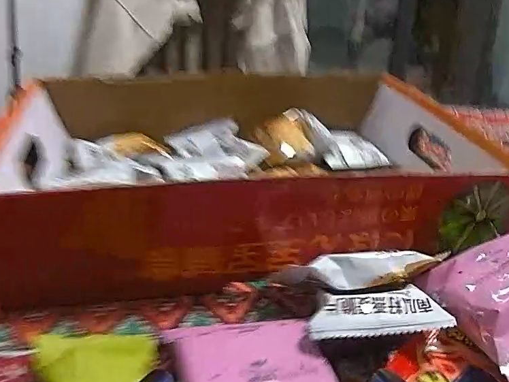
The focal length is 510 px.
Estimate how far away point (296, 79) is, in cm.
44.0
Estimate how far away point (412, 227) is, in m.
0.28
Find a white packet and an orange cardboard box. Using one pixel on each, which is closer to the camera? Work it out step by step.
White packet: pixel (354, 316), depth ≈ 21.3 cm
Orange cardboard box: pixel (173, 239), depth ≈ 24.6 cm
Compare the depths: 21.3 < 24.6
Closer: white packet
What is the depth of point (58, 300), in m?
0.25
